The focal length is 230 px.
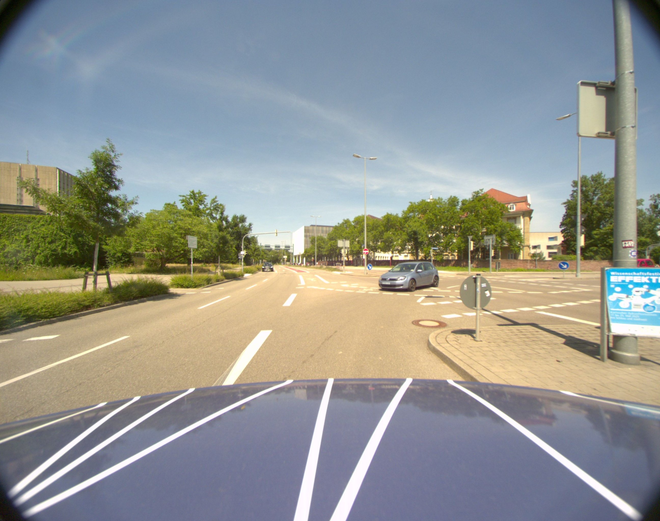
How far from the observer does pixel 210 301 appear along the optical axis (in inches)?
408

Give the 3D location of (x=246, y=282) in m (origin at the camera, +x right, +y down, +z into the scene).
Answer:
(-7.26, 1.69, 19.82)

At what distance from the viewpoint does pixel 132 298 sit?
9446 mm

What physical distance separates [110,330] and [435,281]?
13.4 metres

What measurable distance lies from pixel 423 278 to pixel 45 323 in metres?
13.9

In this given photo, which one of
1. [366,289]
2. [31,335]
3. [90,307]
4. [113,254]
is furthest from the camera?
[113,254]

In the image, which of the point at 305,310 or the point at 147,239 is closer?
the point at 305,310

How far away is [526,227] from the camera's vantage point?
61.2 m

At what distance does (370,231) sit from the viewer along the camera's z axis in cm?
7745

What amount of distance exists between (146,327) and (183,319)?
3.15 feet

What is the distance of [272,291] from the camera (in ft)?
44.6

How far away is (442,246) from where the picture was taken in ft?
191

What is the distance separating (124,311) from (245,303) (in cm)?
412

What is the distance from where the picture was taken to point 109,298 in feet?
28.3

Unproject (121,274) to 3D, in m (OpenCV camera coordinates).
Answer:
(-22.37, 1.22, 24.66)

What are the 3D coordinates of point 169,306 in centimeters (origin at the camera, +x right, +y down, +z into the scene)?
(-645, 175, 927)

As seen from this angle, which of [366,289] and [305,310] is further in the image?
[366,289]

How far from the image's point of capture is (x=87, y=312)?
7.71 metres

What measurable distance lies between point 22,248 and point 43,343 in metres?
29.4

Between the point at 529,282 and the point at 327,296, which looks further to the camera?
the point at 529,282

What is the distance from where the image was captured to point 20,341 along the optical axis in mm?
5357

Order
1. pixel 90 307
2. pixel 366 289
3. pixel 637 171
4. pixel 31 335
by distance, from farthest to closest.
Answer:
pixel 366 289 > pixel 90 307 > pixel 31 335 > pixel 637 171

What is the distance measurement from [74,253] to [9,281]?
10388 millimetres
